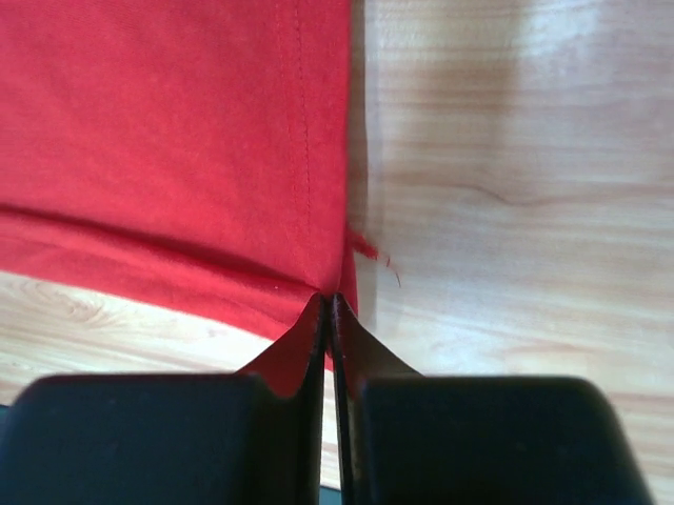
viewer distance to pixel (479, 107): 10.6 centimeters
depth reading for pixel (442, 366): 17.5 centimeters
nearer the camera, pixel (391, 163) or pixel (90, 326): pixel (391, 163)
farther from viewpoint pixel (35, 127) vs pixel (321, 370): pixel (35, 127)
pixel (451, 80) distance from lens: 10.4 centimeters
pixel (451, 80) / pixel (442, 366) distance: 11.9 centimeters
